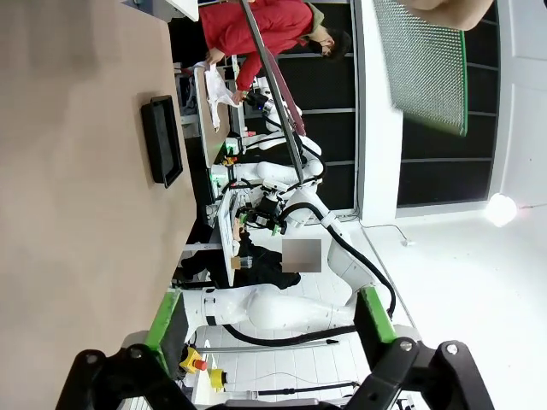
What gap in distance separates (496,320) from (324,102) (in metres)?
3.94

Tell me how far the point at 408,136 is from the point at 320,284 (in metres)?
2.81

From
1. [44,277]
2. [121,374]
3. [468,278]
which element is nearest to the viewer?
[121,374]

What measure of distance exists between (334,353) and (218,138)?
2.42 meters

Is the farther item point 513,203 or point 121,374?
point 513,203

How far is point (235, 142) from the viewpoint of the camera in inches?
105.40

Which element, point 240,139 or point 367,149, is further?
point 367,149

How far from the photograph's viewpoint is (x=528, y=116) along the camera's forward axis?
3.63 meters

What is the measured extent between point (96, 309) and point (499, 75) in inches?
241.38

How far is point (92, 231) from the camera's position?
14.57 inches

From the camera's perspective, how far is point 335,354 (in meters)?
2.98

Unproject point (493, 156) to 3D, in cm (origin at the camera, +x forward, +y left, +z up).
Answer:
(482.7, -422.5, 101.5)

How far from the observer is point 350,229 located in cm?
514.7

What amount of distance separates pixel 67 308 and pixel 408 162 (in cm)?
536.7

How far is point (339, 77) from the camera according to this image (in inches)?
171.62

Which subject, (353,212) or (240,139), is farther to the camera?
(353,212)

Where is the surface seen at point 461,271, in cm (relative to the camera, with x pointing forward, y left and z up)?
(376.4, -267.0, -87.2)

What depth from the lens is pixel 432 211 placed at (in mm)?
5266

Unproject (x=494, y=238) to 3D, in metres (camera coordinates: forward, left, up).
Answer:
(4.294, -3.745, -0.493)

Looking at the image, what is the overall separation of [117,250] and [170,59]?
580 millimetres

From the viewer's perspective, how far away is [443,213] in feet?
17.24

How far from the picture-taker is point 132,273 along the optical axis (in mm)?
481

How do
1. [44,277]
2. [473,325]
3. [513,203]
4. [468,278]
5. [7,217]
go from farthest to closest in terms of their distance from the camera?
[468,278] → [473,325] → [513,203] → [44,277] → [7,217]
